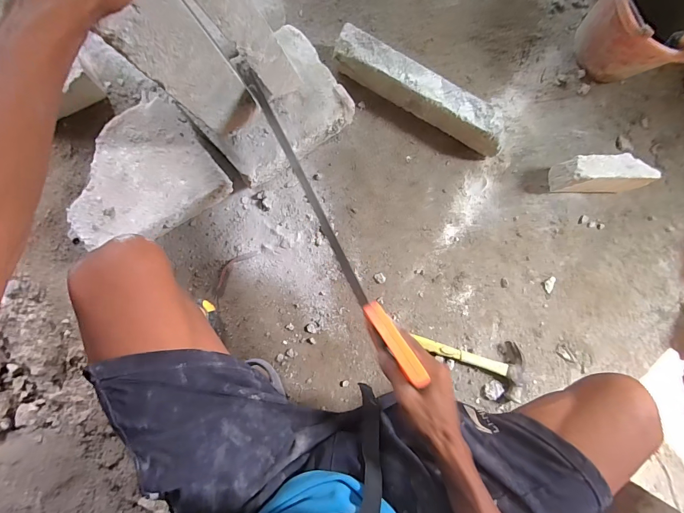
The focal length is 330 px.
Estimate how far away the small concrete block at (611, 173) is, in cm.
69.3
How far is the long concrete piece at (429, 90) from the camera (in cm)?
66.8
